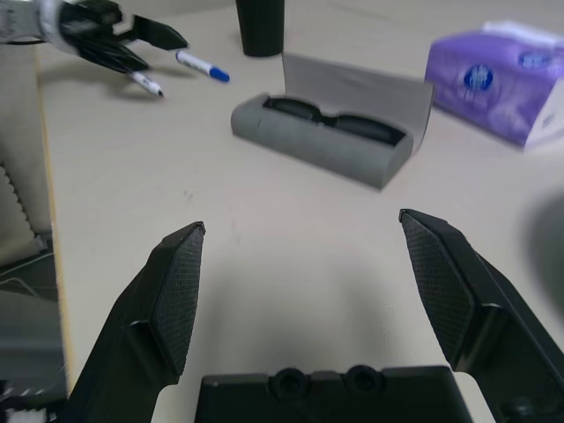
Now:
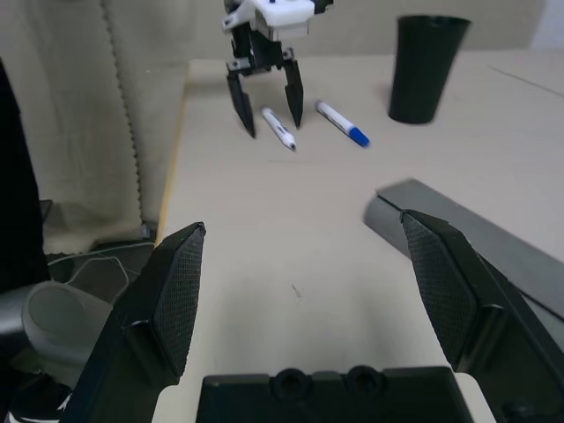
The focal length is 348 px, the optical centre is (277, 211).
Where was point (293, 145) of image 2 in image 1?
[160, 92]
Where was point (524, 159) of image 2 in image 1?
[357, 67]
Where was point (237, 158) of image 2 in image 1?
[108, 116]
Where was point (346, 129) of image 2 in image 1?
[207, 70]
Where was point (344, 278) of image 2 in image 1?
[225, 180]
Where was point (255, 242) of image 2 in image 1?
[142, 176]
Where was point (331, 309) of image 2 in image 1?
[218, 204]
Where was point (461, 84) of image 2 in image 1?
[303, 18]
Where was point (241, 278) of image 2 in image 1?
[135, 204]
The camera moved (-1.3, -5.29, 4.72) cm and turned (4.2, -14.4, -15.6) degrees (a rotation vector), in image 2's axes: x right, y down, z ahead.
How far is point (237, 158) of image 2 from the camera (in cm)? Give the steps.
Match in image 1: (108, 116)
Lens distortion: small
With the camera's turn undone = (108, 116) rotated by (-4.2, 14.4, 15.6) degrees = (232, 122)
Disparity in y = 122 − 158 = -36 px
Pixels from centre = 122 − 211 = -89 px
Depth = (focal length × move down − pixels from centre × move ahead) ÷ disparity = (348 × (-5.29) − (-89) × 4.72) ÷ (-36) = (-1840.92 − (-420.08)) ÷ (-36) = -1420.84 ÷ (-36) = 39.5 cm
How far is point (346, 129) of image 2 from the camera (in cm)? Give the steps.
Match in image 1: (207, 70)
Lens distortion: small
With the camera's turn undone = (207, 70) rotated by (-4.2, 14.4, 15.6) degrees = (331, 98)
Disparity in y = 98 − 129 = -31 px
Pixels from centre = 98 − 211 = -113 px
Depth = (focal length × move down − pixels from centre × move ahead) ÷ disparity = (348 × (-5.29) − (-113) × 4.72) ÷ (-31) = (-1840.92 − (-533.36)) ÷ (-31) = -1307.56 ÷ (-31) = 42.2 cm
